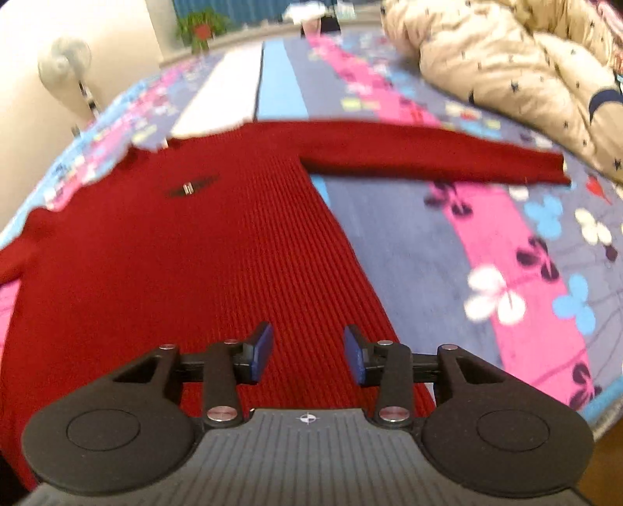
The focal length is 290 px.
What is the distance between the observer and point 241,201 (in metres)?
0.332

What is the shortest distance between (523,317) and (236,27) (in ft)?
8.296

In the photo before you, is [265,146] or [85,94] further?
[85,94]

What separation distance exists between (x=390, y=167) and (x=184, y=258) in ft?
0.867

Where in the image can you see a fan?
(64,62)

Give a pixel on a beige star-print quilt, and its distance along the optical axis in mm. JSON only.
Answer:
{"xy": [506, 70], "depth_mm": 386}

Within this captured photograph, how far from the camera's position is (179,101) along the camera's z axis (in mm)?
745

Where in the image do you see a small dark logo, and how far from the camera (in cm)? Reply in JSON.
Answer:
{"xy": [191, 187], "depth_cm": 36.8}

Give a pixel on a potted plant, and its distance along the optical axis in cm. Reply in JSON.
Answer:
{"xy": [200, 27], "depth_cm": 152.7}

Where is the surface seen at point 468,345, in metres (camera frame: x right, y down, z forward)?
(0.134, 0.070, 0.210)

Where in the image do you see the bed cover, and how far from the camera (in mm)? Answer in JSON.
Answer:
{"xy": [506, 253], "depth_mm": 256}

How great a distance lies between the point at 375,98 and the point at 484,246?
17.34 inches

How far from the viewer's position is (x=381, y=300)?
24.6 centimetres

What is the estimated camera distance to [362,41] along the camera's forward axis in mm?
1029

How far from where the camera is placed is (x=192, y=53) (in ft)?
5.057

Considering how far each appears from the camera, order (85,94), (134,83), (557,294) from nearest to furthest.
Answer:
(557,294), (85,94), (134,83)

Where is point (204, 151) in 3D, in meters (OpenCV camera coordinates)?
(-0.167, -0.175, 0.425)

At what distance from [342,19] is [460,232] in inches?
80.38

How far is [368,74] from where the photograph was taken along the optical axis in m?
0.680

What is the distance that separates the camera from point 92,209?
38.2cm

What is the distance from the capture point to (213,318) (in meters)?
0.243

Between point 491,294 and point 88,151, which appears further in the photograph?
point 88,151
